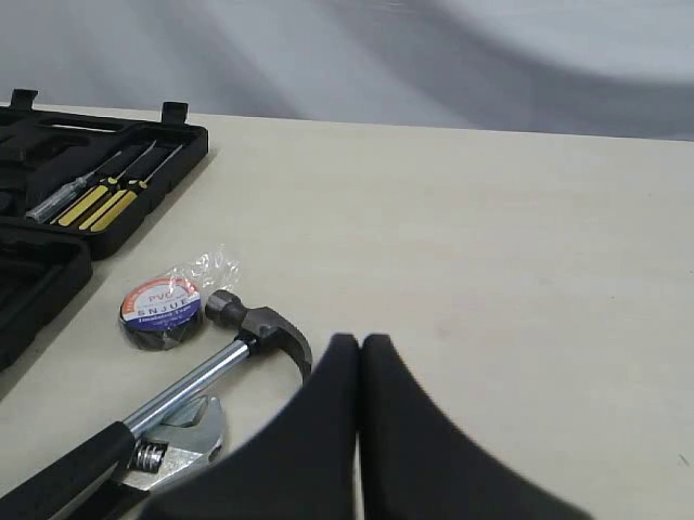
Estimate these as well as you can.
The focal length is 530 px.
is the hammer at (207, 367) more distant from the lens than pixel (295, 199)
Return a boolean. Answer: false
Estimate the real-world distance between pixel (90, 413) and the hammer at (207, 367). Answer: 7.0 centimeters
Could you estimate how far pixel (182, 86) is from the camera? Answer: 89.2 centimeters
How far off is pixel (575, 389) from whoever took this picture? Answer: 33.2 centimeters
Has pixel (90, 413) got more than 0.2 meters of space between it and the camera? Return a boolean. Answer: true
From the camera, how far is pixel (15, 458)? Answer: 28.7 centimeters
